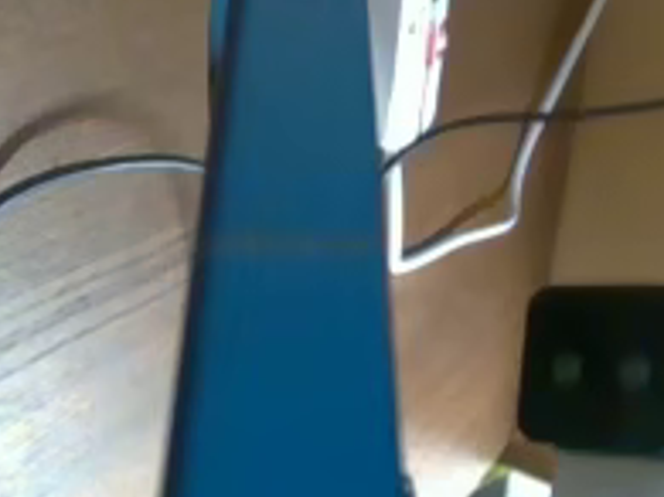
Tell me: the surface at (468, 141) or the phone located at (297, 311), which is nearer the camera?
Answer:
phone located at (297, 311)
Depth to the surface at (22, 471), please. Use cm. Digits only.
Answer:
38.8
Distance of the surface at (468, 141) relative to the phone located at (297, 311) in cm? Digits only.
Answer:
62.0
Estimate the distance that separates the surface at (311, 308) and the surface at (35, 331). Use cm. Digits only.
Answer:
30.7
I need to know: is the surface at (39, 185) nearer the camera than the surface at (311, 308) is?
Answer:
No.
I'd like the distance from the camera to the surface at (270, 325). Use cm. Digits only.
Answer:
8.5
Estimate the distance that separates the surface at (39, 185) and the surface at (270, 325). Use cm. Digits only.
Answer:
28.9
